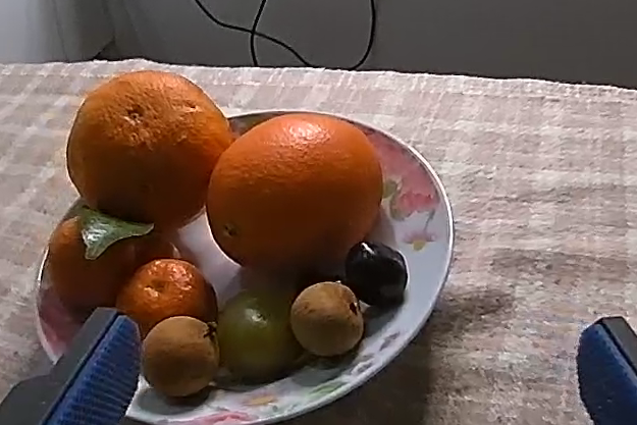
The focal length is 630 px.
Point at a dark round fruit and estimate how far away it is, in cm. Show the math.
Location: (375, 269)
Endpoints: (342, 268), (406, 281)
Span in pixels = √((406 − 342)² + (281 − 268)²) = 65 px
Physical span ≈ 2.3 cm
Distance from the camera = focal length × physical span ÷ span in pixels = 630 × 2.3 ÷ 65 = 22.3 cm
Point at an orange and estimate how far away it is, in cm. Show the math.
Location: (296, 191)
Endpoints: (208, 192), (381, 192)
Span in pixels = 381 − 208 = 173 px
Physical span ≈ 6.7 cm
Distance from the camera = focal length × physical span ÷ span in pixels = 630 × 6.7 ÷ 173 = 24.4 cm
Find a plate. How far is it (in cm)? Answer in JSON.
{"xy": [414, 218], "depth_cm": 25.5}
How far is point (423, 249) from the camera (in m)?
0.240
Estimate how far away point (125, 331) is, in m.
0.108
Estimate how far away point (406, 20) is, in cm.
68.6
